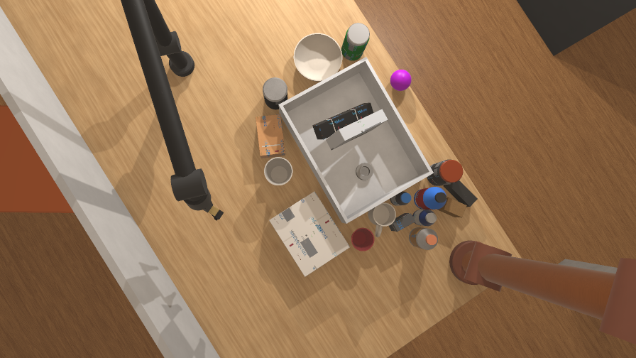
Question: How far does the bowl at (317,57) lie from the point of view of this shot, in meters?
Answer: 1.47 meters

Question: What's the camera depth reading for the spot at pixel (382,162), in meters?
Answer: 1.46 meters

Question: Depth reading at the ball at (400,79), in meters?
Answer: 1.42 meters

